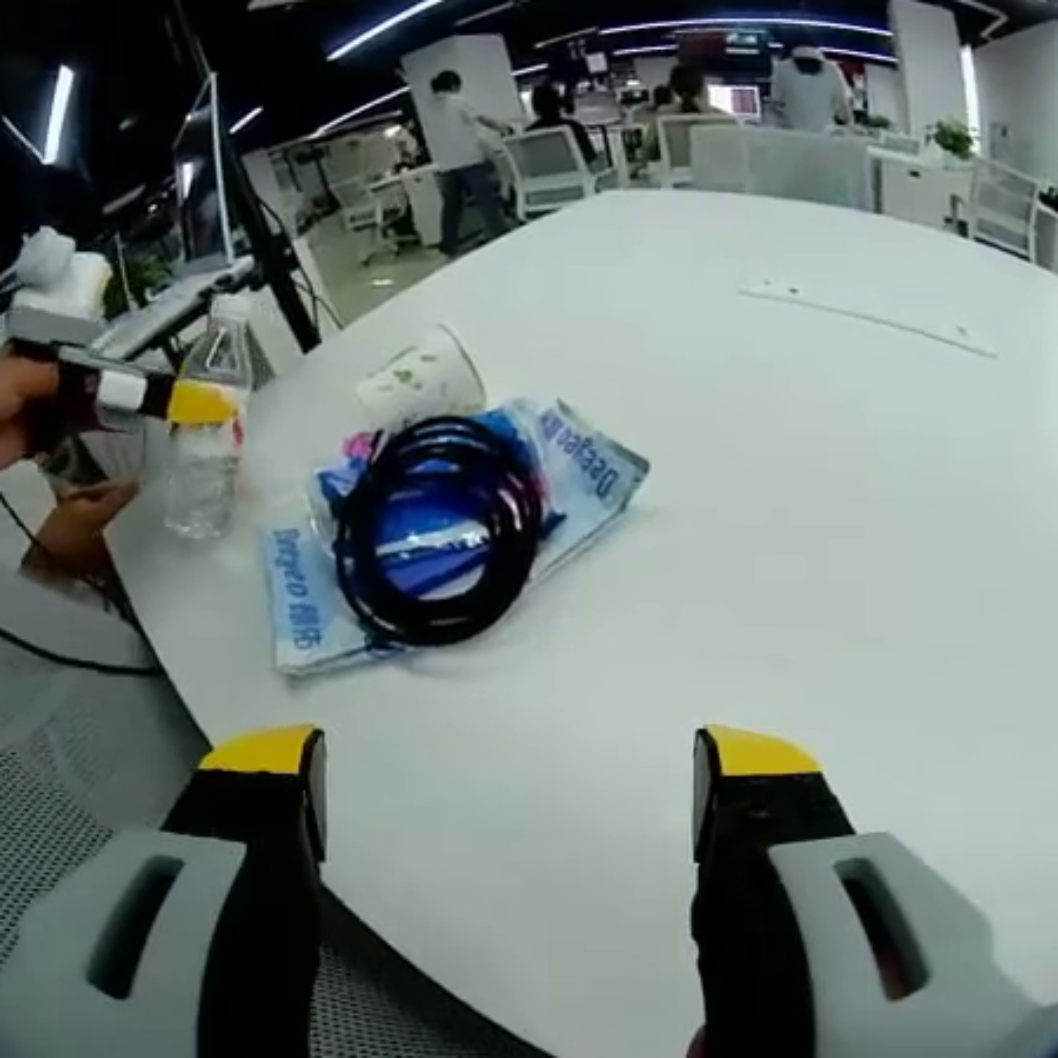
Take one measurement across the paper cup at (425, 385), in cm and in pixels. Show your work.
Real size ≈ 7.9 cm
Opposite edges: (368, 415), (471, 363)
Size in the image = sqrt((471 - 368)^2 + (415 - 363)^2) = 115 px
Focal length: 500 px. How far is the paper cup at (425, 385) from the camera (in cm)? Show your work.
Distance = focal length * real size / size in the image = 500 * 7.9 / 115 = 34.3 cm
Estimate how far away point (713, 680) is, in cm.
18.3
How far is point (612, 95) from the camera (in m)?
2.538
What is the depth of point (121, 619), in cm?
29.4
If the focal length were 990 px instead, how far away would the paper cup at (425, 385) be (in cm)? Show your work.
Distance = focal length * real size / size in the image = 990 * 7.9 / 115 = 68.0 cm
